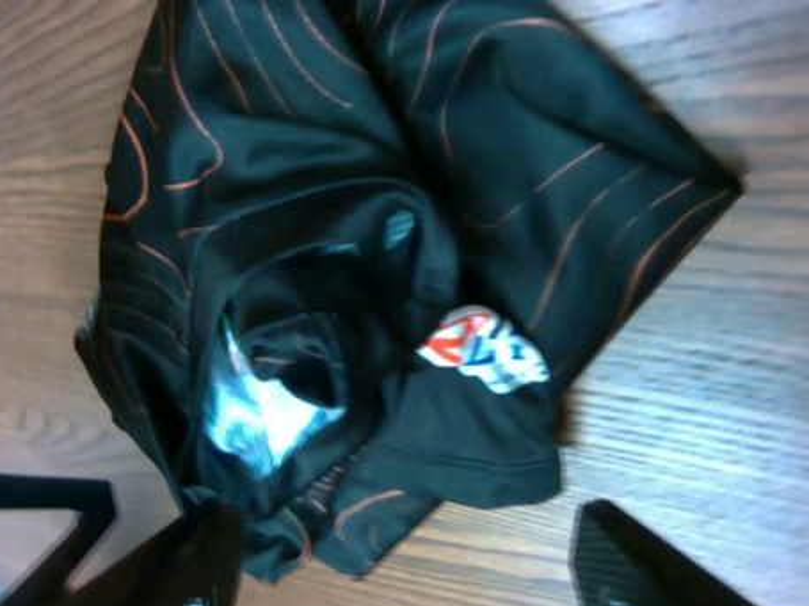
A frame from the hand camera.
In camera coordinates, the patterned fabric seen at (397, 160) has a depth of 15.3 centimetres.
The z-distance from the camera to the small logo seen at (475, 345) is 16.4 centimetres.
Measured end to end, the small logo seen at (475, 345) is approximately 3.4 centimetres.
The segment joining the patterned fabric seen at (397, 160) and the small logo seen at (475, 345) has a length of 5.5 centimetres.
